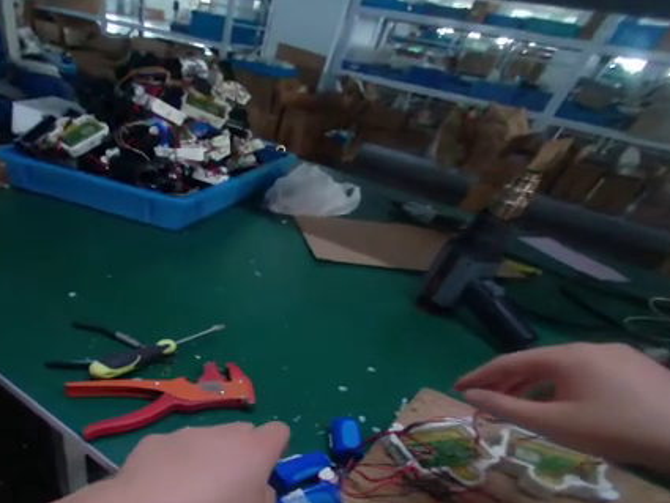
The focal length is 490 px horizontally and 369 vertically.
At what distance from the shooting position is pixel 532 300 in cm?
92.3

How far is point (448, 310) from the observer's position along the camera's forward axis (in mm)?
751

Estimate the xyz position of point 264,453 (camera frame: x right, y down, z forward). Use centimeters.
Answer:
(-3.7, 15.1, 25.4)

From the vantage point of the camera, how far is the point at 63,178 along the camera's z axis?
0.852 meters

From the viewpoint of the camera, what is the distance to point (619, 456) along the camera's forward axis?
9.65 inches

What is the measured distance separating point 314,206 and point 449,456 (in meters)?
0.774

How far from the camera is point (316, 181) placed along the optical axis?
42.91 inches

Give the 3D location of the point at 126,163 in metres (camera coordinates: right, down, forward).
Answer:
(-0.343, -0.188, 0.851)

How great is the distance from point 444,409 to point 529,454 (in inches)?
3.49

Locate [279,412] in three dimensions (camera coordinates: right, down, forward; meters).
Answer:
(-0.049, 0.200, 0.441)

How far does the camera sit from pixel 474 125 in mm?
5316

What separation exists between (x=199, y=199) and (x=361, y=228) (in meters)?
0.352

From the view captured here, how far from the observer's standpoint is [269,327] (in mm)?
602

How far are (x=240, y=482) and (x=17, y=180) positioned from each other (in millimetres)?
924

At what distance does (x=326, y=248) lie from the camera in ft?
3.024

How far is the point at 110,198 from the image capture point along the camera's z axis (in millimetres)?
838
